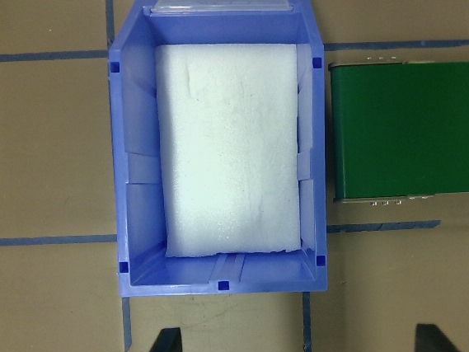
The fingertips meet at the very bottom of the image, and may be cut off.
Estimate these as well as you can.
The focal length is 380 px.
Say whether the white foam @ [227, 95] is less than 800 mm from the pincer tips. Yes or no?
yes
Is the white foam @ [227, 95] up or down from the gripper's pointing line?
up
